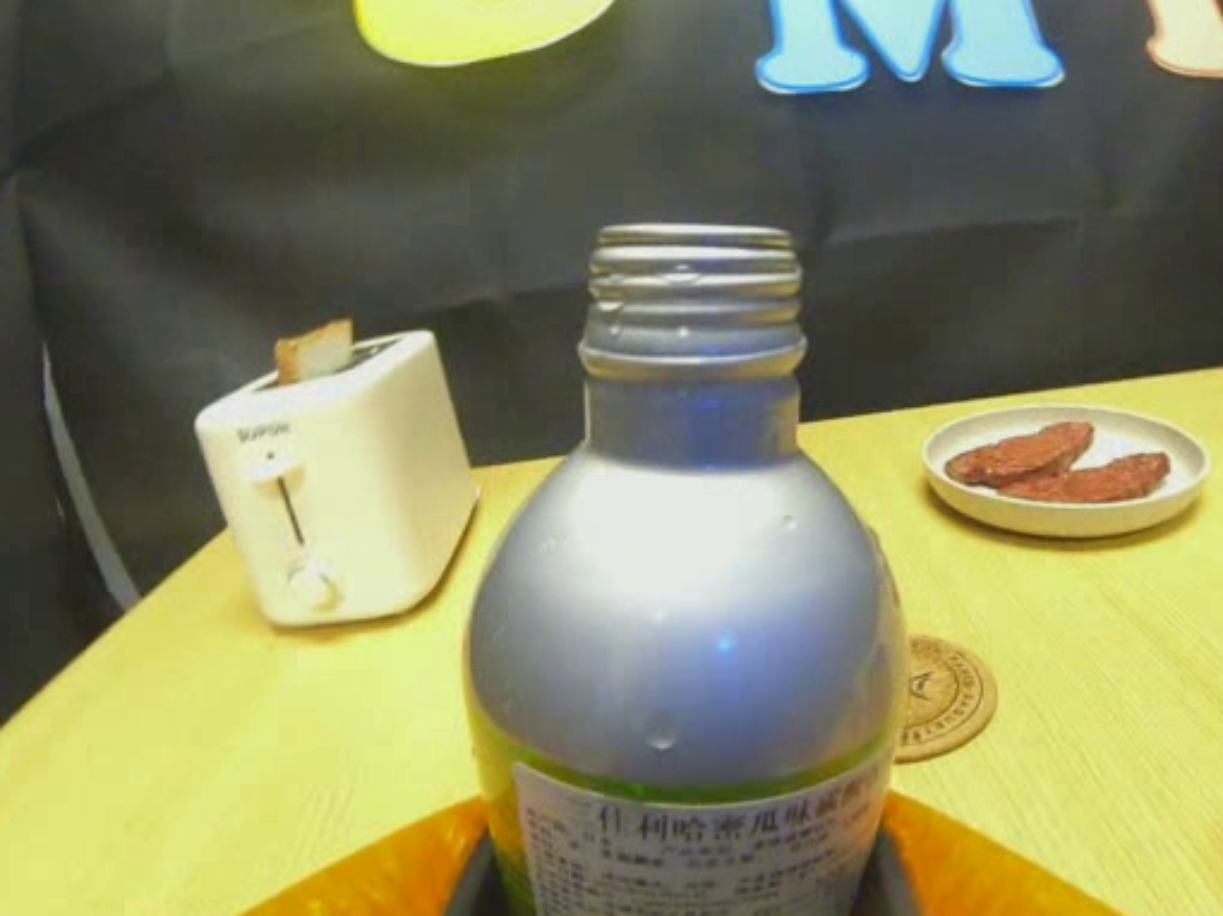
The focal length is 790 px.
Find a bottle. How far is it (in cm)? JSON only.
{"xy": [682, 651], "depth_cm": 8.5}
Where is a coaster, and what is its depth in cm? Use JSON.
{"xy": [943, 696], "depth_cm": 30.6}
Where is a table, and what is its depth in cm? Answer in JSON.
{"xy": [1190, 725], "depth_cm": 25.8}
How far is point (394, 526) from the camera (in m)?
0.420
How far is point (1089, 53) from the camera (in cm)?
64.0
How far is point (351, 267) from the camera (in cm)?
66.4
